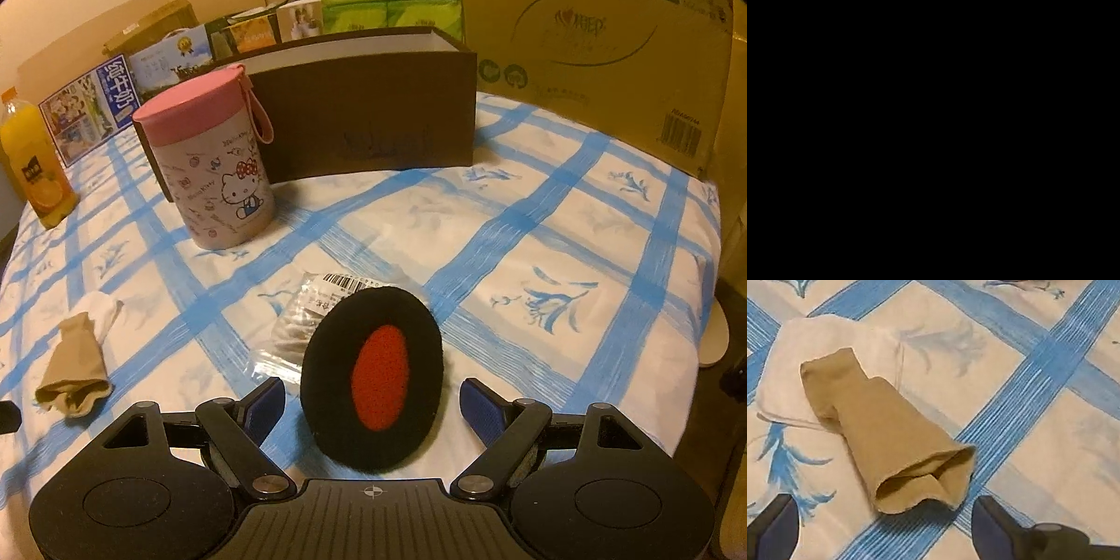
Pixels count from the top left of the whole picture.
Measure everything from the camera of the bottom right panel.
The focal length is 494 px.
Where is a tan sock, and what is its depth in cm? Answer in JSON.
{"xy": [900, 435], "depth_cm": 21.5}
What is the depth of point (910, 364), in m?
0.271
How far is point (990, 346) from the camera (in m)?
0.282
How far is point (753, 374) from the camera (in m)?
0.261
